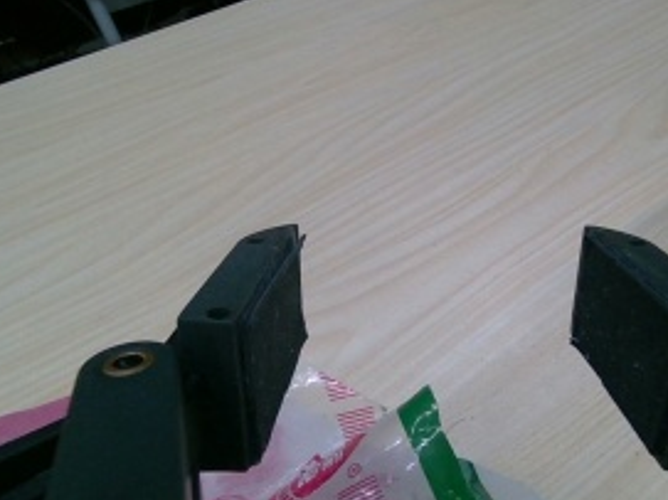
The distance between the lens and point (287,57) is 39.9 centimetres.
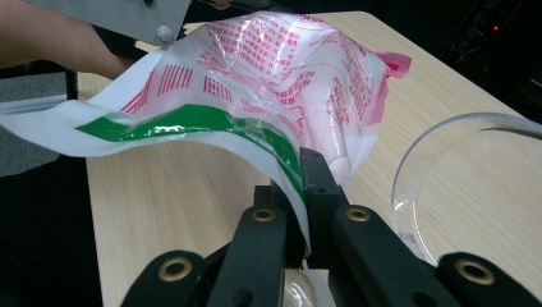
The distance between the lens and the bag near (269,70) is 13.6 centimetres.
